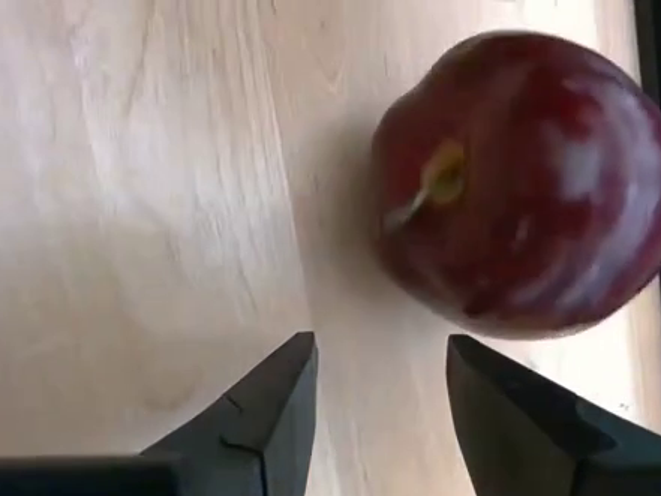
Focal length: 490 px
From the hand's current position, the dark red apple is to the right.
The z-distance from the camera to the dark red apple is 9.6 cm.
